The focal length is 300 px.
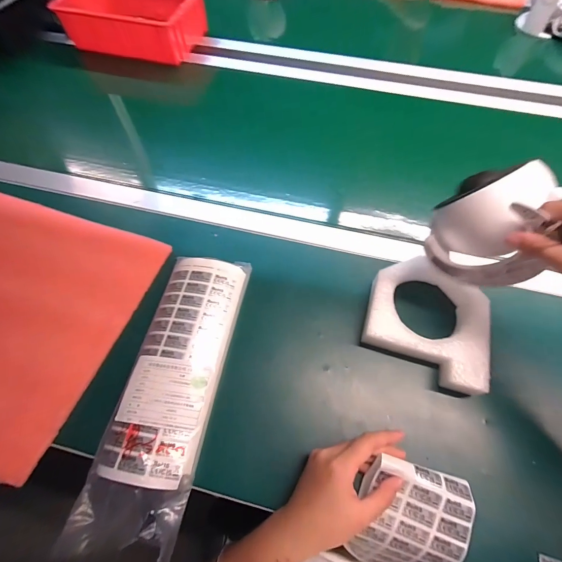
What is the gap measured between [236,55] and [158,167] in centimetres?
49.0

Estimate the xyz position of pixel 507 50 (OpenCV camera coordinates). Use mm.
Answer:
(636, -645, 849)

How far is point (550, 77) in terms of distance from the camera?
83.0 cm

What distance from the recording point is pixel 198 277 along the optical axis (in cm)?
42.1

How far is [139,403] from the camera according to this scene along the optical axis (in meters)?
0.343

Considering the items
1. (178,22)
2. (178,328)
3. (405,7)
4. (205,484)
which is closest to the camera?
(205,484)

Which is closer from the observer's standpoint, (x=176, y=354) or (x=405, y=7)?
(x=176, y=354)

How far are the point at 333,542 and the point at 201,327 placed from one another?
0.262 metres

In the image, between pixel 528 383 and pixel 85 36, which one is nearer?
pixel 528 383

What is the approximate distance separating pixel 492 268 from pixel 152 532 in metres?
0.446

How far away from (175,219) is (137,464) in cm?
35.9

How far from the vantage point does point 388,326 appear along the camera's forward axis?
37.3 centimetres

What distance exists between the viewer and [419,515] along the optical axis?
29.2 centimetres

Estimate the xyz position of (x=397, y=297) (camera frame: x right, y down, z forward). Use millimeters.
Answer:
(173, 25, 443)

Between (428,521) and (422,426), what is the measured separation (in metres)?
0.093

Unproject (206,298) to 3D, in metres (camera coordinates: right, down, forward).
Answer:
(-0.099, 0.025, 0.406)

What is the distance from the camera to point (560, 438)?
1.252 feet

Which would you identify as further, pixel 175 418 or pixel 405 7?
pixel 405 7

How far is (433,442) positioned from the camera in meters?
0.346

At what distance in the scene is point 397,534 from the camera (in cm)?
29.3

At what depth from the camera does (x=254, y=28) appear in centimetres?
102.5

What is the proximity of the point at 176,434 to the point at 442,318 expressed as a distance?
0.371 metres

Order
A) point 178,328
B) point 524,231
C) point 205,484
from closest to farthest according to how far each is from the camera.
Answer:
point 524,231 → point 205,484 → point 178,328
